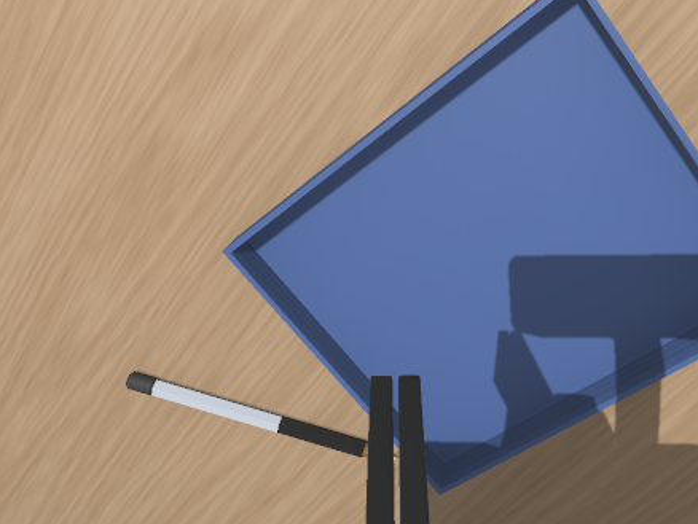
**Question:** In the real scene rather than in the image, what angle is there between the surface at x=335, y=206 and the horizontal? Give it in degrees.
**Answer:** 0°.

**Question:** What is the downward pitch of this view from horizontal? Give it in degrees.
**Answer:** 64°.

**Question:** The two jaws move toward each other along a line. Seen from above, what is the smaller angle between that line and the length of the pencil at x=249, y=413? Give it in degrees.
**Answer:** 15°.

